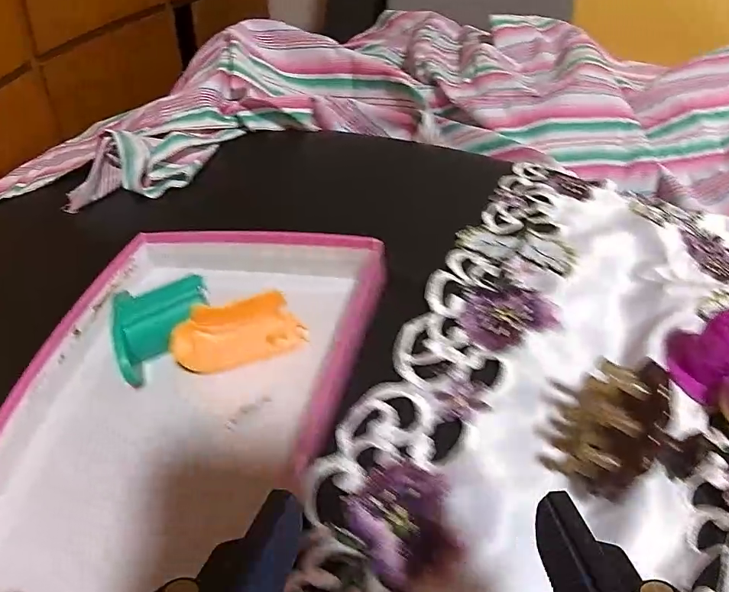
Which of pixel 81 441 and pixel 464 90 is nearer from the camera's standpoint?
pixel 81 441

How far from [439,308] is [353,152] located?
0.239 m

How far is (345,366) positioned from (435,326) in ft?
0.194

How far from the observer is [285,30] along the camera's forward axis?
600 millimetres

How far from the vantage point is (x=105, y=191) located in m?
0.455

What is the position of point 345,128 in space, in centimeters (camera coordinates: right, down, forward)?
(-2.6, -20.5, 54.9)

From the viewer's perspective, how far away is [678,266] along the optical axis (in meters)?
0.283

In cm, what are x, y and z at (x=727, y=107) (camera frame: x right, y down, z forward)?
(48.3, -29.3, 47.2)

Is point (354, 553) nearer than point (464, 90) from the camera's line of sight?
Yes

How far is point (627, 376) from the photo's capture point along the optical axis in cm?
17.0

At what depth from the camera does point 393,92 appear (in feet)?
1.713

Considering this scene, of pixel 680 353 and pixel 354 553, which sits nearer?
pixel 354 553

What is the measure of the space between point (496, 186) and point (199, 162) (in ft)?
0.951

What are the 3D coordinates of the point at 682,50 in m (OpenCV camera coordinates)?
(0.532, -0.471, 0.611)

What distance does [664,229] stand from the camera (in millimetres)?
313

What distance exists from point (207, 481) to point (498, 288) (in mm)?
192

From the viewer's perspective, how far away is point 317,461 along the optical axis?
19.5 centimetres

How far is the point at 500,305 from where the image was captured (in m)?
0.259

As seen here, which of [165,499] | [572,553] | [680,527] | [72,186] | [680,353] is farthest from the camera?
[72,186]

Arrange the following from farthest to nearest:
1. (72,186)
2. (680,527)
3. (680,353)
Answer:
1. (72,186)
2. (680,353)
3. (680,527)

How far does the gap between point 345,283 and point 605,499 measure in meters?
0.190

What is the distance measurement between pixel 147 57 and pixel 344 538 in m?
1.116

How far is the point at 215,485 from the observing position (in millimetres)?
194
